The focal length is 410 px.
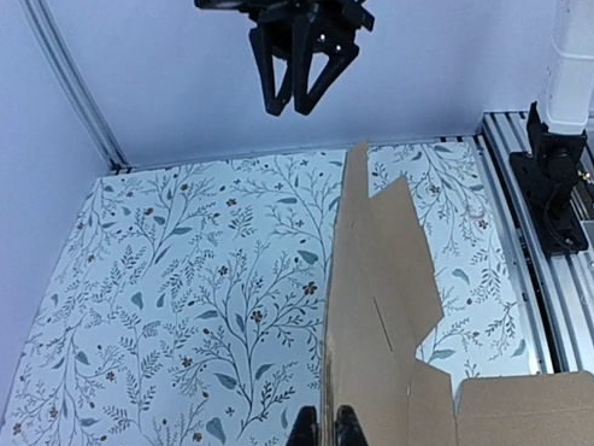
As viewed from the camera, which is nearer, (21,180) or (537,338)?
(537,338)

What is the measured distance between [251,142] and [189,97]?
0.145 m

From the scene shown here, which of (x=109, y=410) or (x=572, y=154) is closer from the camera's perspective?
(x=572, y=154)

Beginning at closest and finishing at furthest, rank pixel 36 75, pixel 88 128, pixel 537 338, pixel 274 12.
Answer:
1. pixel 274 12
2. pixel 537 338
3. pixel 36 75
4. pixel 88 128

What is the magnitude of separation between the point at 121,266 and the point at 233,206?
20.1cm

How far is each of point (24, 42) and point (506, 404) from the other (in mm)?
853

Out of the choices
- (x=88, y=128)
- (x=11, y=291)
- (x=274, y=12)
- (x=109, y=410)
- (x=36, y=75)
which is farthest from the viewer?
(x=88, y=128)

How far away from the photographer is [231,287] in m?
0.540

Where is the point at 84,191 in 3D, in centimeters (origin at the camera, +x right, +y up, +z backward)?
(-41.0, 5.9, -72.3)

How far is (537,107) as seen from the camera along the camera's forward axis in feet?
1.425

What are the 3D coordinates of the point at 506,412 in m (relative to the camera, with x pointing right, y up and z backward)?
(0.215, -0.200, -0.359)

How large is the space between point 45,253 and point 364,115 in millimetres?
605

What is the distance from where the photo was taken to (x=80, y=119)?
27.75 inches

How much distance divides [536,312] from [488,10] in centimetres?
44.9

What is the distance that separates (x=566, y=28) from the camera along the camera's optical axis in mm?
318

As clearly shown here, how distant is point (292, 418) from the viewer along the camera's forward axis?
0.414 meters

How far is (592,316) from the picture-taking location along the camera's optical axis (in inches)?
15.88

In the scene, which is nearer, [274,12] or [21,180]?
[274,12]

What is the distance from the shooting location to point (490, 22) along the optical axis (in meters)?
0.540

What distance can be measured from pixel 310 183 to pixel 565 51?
0.411 metres

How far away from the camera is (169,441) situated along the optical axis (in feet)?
1.363

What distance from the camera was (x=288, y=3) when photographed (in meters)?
0.297

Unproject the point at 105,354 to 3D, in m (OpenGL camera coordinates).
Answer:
(-0.263, -0.180, -0.503)
